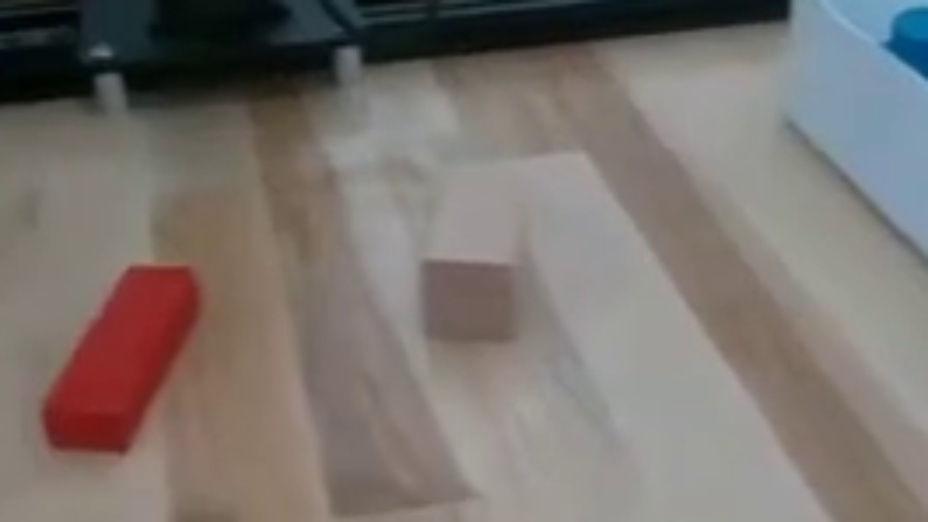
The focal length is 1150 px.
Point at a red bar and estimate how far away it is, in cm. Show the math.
Pixel: (120, 359)
Edges: (82, 336), (165, 381)
Size in pixels = sqrt((165 - 82)^2 + (381 - 336)^2) = 94 px
Actual size ≈ 2.9 cm
Depth = focal length * actual size / size in pixels = 1150 * 2.9 / 94 = 35.5 cm
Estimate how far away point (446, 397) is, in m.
0.351
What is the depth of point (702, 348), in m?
0.368
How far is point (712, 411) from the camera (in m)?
0.345
